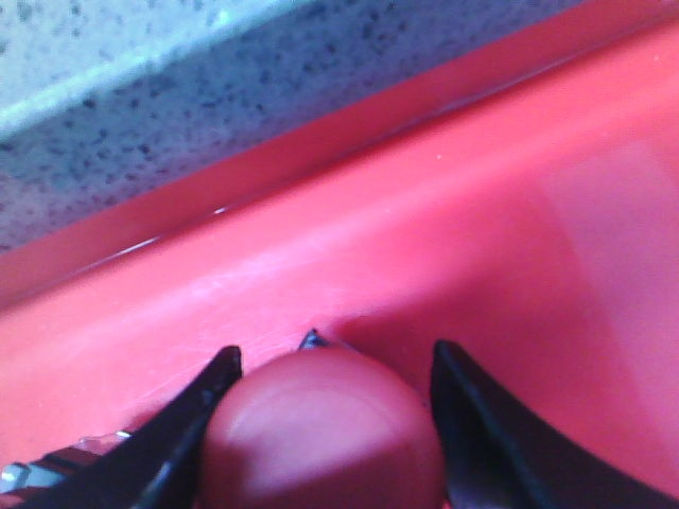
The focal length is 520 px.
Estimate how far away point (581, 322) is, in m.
0.15
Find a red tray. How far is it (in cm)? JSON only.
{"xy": [286, 255], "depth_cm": 16.6}
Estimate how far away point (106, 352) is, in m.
0.17
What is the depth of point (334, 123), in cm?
12.7
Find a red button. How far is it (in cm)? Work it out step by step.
Pixel: (317, 434)
Opposite edges: (208, 428), (434, 428)
Size in the image = 434 - 208 = 226 px
Actual size ≈ 3.4 cm
Depth = focal length × actual size / size in the image = 520 × 3.4 / 226 = 7.8 cm
